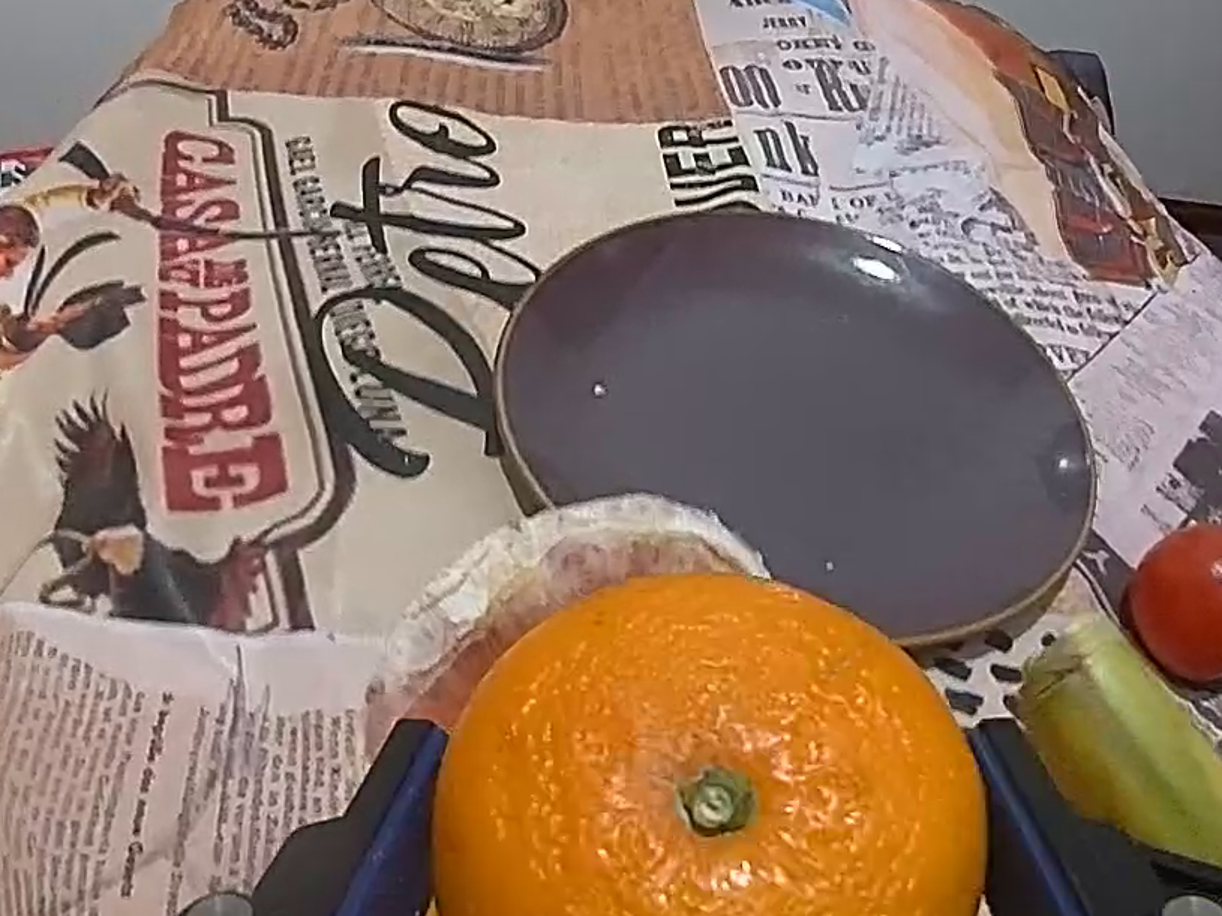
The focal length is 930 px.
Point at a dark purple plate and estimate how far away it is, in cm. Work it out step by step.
Position in the image: (796, 378)
Opposite edges: (520, 304), (1088, 514)
Size in the image = sqrt((1088 - 520)**2 + (514 - 304)**2) = 606 px
Real size ~ 19.6 cm
Depth = focal length * real size / size in the image = 930 * 19.6 / 606 = 30.1 cm
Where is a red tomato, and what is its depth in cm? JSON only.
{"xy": [1204, 588], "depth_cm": 24.9}
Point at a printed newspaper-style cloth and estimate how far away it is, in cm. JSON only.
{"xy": [197, 386], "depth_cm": 26.8}
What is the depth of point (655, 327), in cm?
31.4
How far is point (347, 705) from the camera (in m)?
0.210
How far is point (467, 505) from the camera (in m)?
0.256
